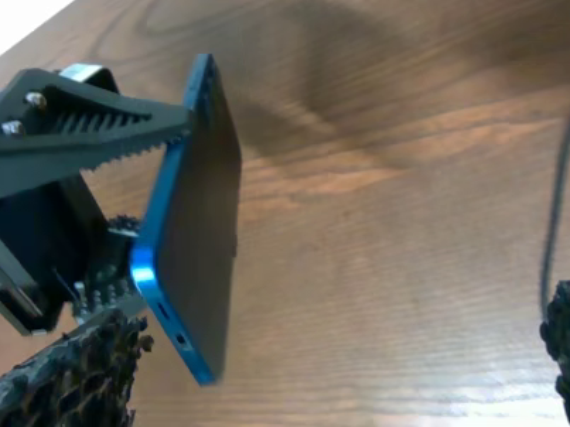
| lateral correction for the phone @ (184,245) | left |
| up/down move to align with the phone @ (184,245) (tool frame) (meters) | 0.024 down |
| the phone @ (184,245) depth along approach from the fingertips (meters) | 0.070 |
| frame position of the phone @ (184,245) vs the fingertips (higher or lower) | higher |
